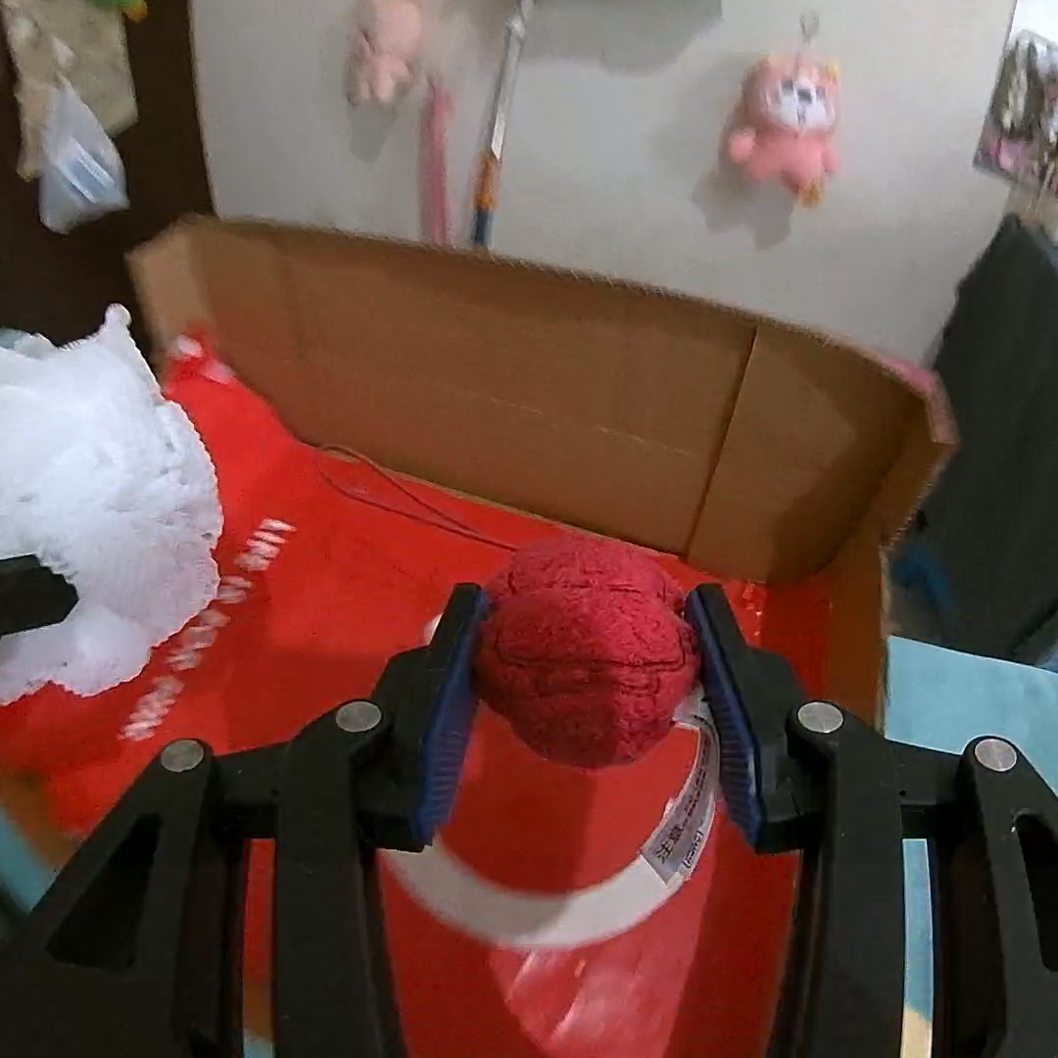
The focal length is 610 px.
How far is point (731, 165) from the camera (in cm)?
95.4
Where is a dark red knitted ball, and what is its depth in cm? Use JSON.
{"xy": [585, 665], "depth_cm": 8.1}
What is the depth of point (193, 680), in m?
0.210
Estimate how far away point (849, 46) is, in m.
0.747
